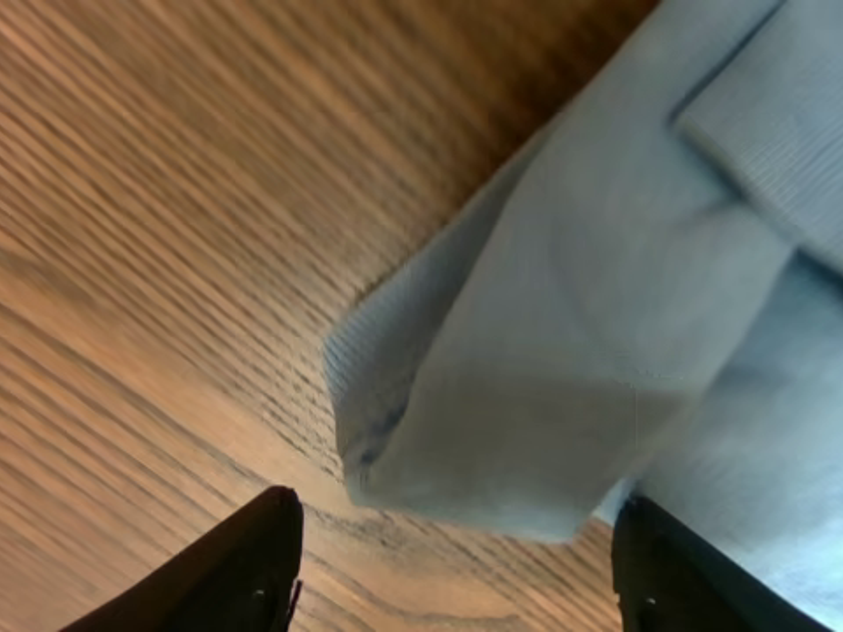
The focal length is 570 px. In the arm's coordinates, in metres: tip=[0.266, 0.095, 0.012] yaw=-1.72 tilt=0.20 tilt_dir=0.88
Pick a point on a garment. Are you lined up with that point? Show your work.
Garment: pixel (734, 415)
Spot straight below the gripper: (475, 448)
Error right in the picture ≈ 0.045 m
Error up in the picture ≈ 0.015 m
Picture right, in the arm's axes = (cos(yaw), sin(yaw)) = (cos(-1.72), sin(-1.72)) = (-0.149, -0.989)
Picture up, in the arm's axes = (-sin(yaw), cos(yaw)) = (0.989, -0.149)
Move = error right × picture right + error up × picture up = 0.045 × (-0.149, -0.989) + 0.015 × (0.989, -0.149) = (0.008, -0.047) m
New position = tip + move = (0.266, 0.095) + (0.008, -0.047) = (0.274, 0.048) m
Length of the move = √(0.008² + (-0.047)²) = 0.048 m
Lined up (within 0.02 m)? 0.048 ≥ 0.02, so no
